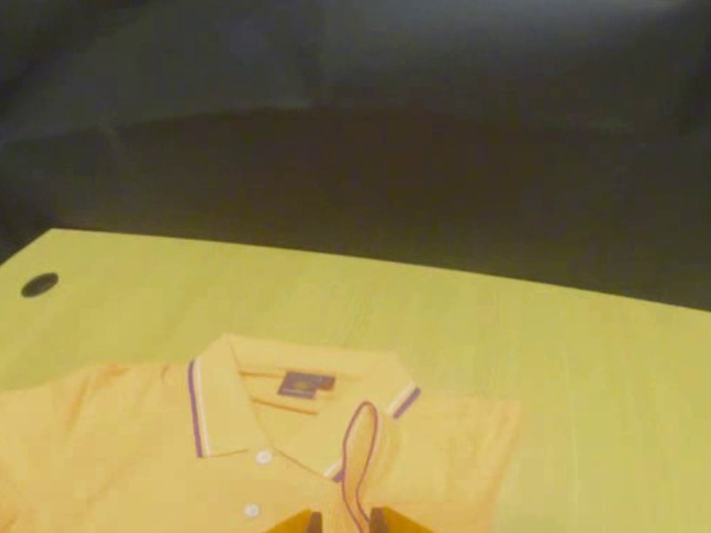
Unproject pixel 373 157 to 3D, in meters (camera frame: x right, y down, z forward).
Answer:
(0.020, -0.132, 0.467)

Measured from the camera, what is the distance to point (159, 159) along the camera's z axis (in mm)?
543

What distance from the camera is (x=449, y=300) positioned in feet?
1.48

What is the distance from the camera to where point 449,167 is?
450 millimetres

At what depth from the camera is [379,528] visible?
126 millimetres

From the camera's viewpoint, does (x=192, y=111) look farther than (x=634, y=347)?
Yes

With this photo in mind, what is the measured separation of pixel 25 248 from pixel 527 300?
2.483ft

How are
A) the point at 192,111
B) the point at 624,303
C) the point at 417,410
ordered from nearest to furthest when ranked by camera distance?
the point at 417,410 < the point at 624,303 < the point at 192,111

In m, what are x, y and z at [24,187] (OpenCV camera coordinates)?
(-0.544, -0.172, 0.593)

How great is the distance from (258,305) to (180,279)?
12.0 centimetres

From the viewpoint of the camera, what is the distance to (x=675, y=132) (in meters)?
0.35

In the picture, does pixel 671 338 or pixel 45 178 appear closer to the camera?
pixel 671 338

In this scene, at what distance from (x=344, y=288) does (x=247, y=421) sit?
8.30 inches

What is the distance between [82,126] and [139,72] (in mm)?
133

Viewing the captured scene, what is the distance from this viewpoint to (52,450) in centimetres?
26.5

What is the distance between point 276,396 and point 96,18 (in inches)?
23.55

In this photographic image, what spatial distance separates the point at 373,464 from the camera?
0.879 feet

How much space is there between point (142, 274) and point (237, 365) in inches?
9.64

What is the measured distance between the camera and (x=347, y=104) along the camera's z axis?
1.463 ft

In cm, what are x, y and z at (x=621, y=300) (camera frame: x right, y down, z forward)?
(29.9, 3.4, 44.1)

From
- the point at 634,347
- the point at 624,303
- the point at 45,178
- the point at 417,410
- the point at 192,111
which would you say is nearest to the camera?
the point at 417,410

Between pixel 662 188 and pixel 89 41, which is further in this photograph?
pixel 89 41

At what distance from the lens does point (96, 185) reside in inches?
23.02
